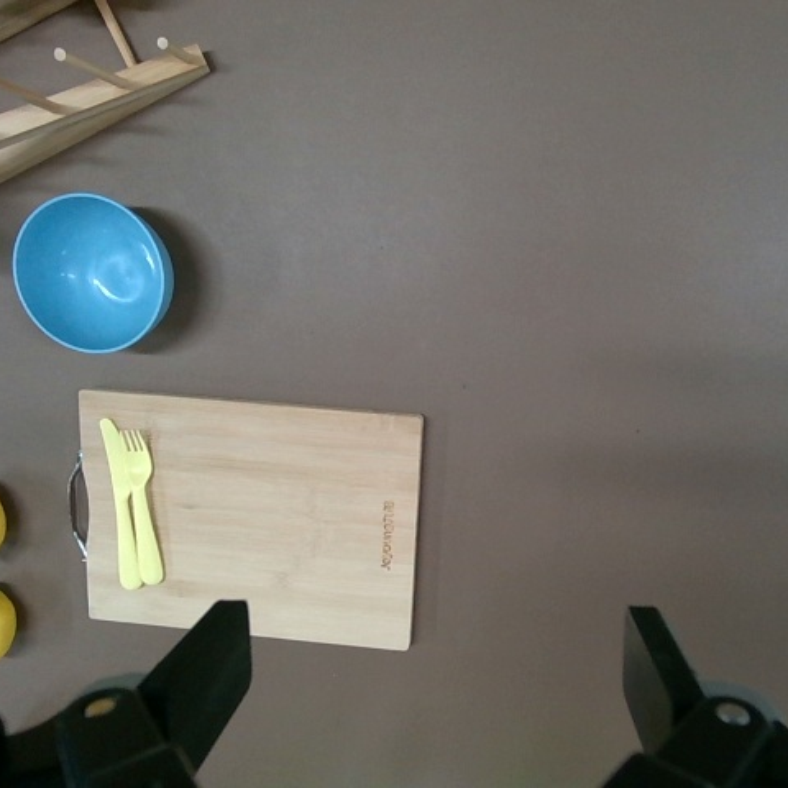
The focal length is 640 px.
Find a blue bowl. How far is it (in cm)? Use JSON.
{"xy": [91, 266], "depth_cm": 57.2}
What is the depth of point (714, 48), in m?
0.534
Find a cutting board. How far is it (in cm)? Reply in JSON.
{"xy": [284, 504], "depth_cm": 60.9}
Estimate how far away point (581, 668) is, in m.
0.638
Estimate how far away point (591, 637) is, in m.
0.632
